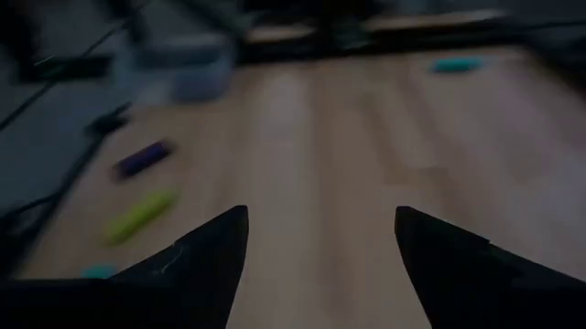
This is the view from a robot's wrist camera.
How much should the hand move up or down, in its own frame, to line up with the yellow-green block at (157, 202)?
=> 10.4 centimeters down
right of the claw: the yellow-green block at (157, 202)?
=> nope
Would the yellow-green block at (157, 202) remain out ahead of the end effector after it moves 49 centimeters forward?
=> nope
